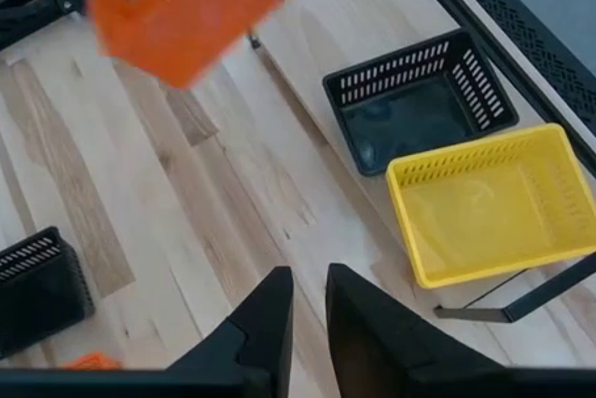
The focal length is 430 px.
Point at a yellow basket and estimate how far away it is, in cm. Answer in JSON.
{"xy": [496, 208], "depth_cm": 40.7}
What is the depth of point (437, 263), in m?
0.404
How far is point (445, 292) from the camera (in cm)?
44.5
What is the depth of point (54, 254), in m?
0.512
